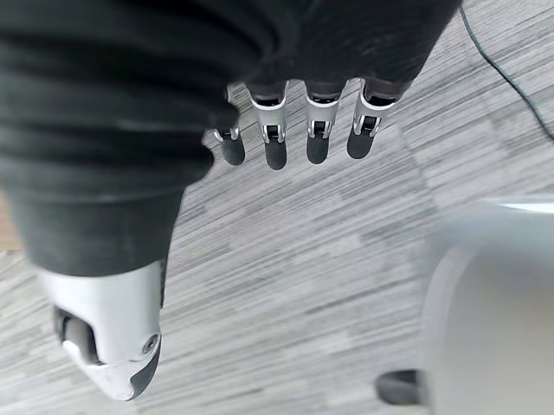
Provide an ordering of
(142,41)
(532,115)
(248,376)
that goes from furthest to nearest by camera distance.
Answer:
(248,376)
(532,115)
(142,41)

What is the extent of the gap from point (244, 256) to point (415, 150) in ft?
1.486

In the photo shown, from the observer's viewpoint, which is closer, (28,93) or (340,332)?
(28,93)

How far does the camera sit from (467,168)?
1.730 ft

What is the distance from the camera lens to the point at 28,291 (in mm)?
995

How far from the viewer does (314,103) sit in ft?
0.466

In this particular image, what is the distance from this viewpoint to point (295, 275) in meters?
0.644

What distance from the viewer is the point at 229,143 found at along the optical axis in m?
0.174

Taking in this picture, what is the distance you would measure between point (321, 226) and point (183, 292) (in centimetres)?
42.0

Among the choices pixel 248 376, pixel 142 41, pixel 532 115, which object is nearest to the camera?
pixel 142 41

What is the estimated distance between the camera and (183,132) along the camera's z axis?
5.7cm

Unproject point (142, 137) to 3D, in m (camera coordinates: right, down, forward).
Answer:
(-0.023, -0.016, 0.052)

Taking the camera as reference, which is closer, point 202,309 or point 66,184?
point 66,184

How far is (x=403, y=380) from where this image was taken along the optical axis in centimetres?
55.1

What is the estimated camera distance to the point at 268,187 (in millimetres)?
687

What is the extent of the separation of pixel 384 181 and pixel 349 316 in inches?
11.95

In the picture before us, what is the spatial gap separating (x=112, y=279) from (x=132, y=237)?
0.54 inches

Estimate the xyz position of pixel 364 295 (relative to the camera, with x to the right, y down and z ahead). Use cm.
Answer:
(22.1, 16.0, 58.6)

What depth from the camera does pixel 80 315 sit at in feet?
0.233

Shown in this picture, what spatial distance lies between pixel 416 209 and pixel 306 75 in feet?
1.871

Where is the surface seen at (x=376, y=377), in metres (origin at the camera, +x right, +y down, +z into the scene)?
(0.240, 0.326, 0.570)

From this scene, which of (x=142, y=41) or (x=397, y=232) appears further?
(x=397, y=232)

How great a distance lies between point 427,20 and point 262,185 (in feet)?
2.077
